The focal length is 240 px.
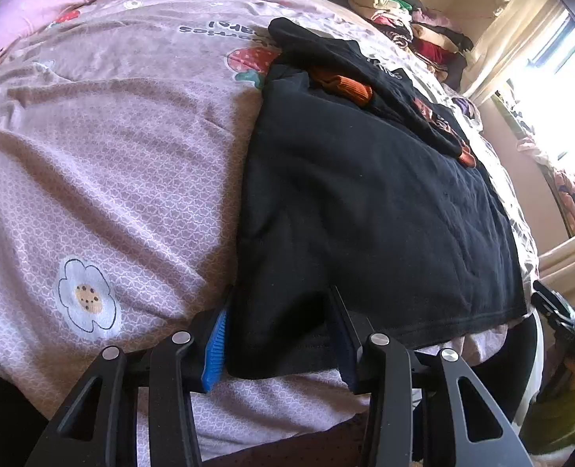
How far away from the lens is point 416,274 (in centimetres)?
14.7

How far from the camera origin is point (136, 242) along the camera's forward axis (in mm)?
92

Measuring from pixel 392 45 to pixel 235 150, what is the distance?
2.685 feet

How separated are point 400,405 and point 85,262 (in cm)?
12.5

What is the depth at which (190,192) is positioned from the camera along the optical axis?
11.4 centimetres

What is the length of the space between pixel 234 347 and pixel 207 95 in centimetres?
15.1

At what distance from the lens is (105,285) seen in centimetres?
8.0

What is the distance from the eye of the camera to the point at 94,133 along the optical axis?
99 mm

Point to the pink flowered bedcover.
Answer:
(102,160)

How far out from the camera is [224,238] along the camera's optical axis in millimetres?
114

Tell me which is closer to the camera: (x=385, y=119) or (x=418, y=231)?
(x=418, y=231)

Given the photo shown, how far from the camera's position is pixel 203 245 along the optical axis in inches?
4.27

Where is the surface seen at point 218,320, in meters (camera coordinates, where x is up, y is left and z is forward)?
(-0.034, 0.027, 0.087)

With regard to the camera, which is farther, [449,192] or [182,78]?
[449,192]

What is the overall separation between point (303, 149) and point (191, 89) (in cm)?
8.8

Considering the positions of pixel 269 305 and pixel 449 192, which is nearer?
pixel 269 305

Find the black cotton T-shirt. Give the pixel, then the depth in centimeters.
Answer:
(358, 203), 14.7 centimeters

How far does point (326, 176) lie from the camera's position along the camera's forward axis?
0.143 metres

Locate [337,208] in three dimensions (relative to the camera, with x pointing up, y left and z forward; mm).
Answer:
(15, -29, 139)
